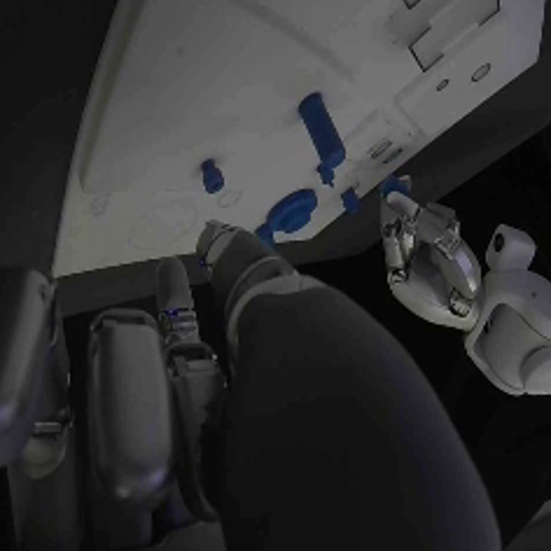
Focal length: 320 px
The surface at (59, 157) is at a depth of 13.9 centimetres.
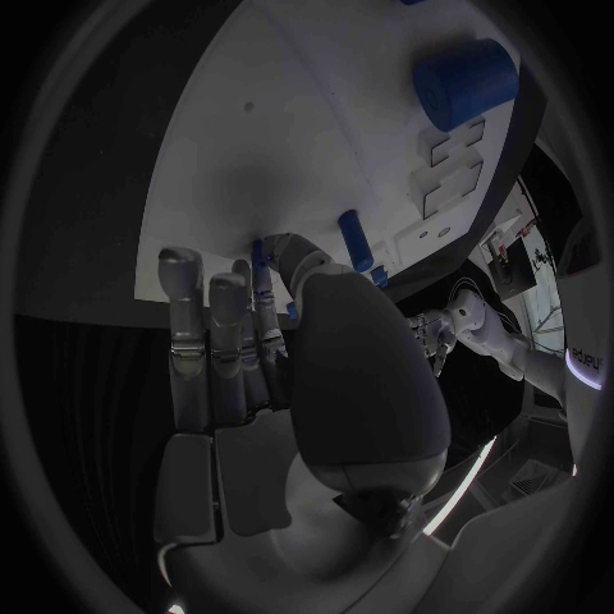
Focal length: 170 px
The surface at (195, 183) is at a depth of 6.3 centimetres.
